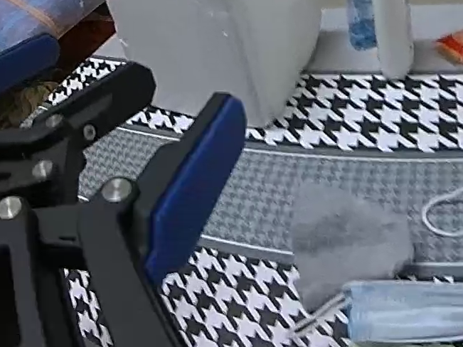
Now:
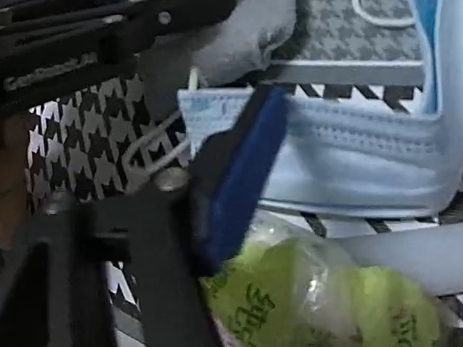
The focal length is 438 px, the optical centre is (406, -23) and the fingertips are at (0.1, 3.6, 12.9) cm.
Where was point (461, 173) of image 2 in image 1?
out of view
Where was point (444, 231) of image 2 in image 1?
out of view
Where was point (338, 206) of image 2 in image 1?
[438, 336]
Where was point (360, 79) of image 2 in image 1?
[437, 273]
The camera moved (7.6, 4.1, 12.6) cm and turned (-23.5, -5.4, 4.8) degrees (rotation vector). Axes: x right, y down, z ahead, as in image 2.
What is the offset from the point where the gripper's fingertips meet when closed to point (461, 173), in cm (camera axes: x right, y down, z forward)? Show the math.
Same point in image 1: out of view, so can't triangulate
Depth ≈ 12.0 cm
Right of the camera ≈ 1.6 cm
Down from the camera ≈ 5.8 cm
Offset = (right, down, depth) - fingertips = (1.6, 5.8, 12.0) - (0.1, 3.6, 12.9) = (1.5, 2.2, -0.9) cm
Between the fingers? no
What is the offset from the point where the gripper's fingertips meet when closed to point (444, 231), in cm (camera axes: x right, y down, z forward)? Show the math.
Same point in image 1: out of view, so can't triangulate
Depth ≈ 11.4 cm
Right of the camera ≈ 1.1 cm
Down from the camera ≈ 7.6 cm
Offset = (right, down, depth) - fingertips = (1.1, 7.6, 11.4) - (0.1, 3.6, 12.9) = (1.0, 4.0, -1.5) cm
Between the fingers? no
